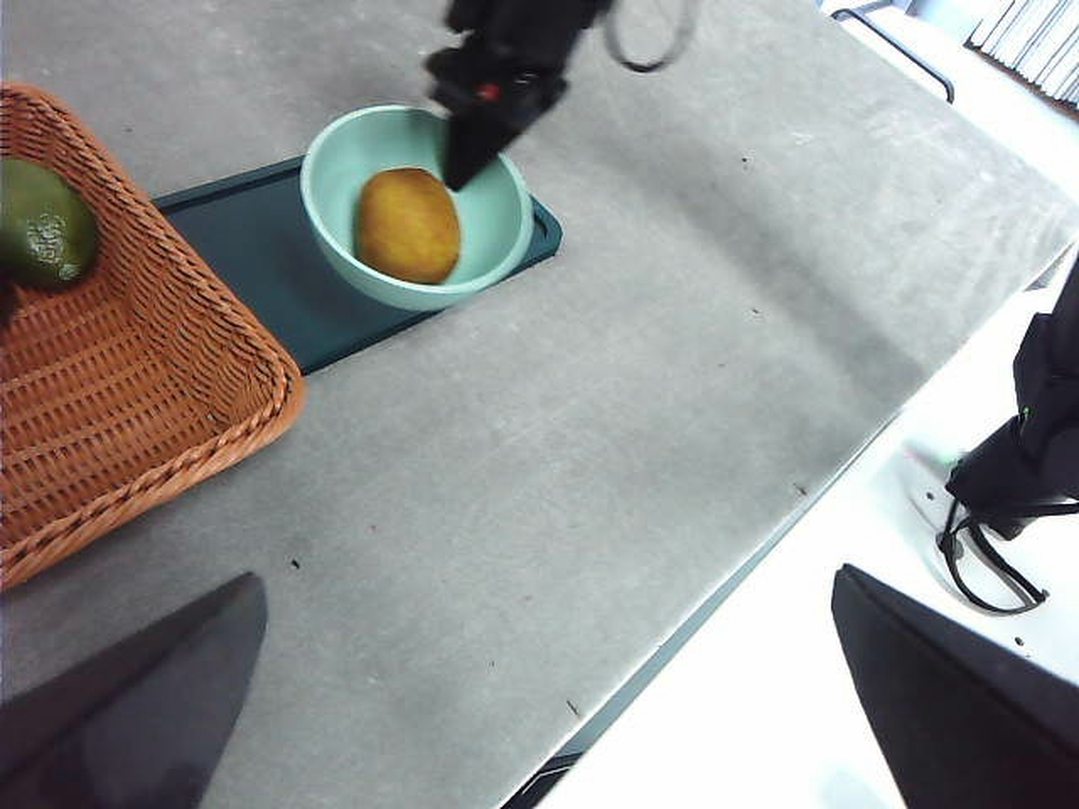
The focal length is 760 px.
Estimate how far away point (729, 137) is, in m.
0.75
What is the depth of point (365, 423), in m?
0.45
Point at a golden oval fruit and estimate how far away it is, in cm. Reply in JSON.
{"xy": [407, 226], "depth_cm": 47.7}
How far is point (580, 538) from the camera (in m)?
0.45
